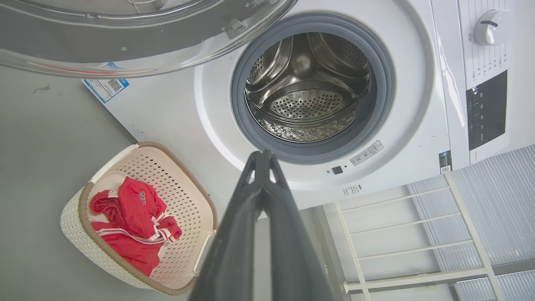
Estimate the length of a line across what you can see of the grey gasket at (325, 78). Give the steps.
Real size ≈ 34.3 cm
Opposite edges: (247, 138), (377, 39)
Apparent size = √((377 − 247)² + (138 − 39)²) = 163 px
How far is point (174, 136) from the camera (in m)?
0.539
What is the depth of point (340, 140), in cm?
51.4
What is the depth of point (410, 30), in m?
0.344
